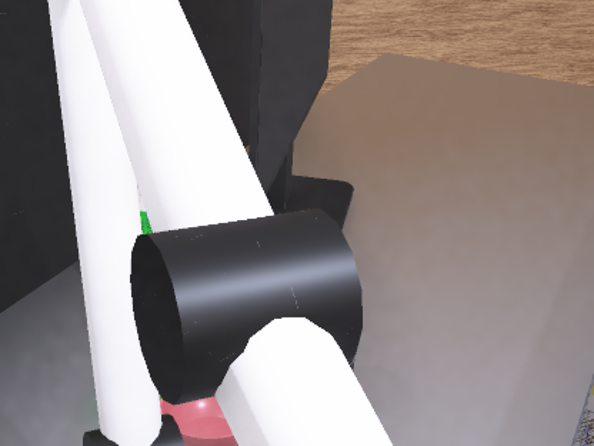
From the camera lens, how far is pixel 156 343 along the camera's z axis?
319 mm

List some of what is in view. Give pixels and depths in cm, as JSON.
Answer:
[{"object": "monitor", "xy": [293, 22], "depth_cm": 122.2}]

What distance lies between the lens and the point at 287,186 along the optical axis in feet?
4.638

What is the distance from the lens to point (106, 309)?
2.120 ft

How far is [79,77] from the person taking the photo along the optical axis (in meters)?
0.616
